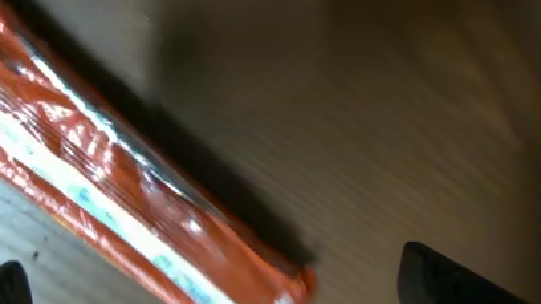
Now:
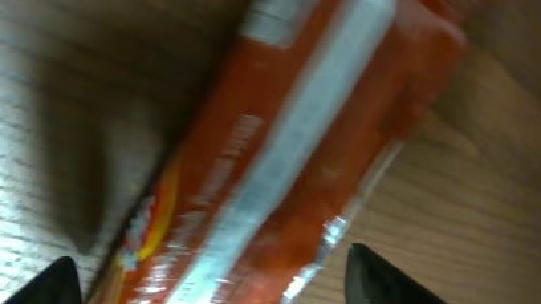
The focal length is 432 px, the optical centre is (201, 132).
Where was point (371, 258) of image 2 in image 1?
on the gripper
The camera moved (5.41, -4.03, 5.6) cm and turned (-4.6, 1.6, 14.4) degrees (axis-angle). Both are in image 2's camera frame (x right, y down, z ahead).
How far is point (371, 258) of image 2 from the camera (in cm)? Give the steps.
Match in image 1: it moves with the camera, so can't triangulate
Depth by eye ≈ 8.5 cm
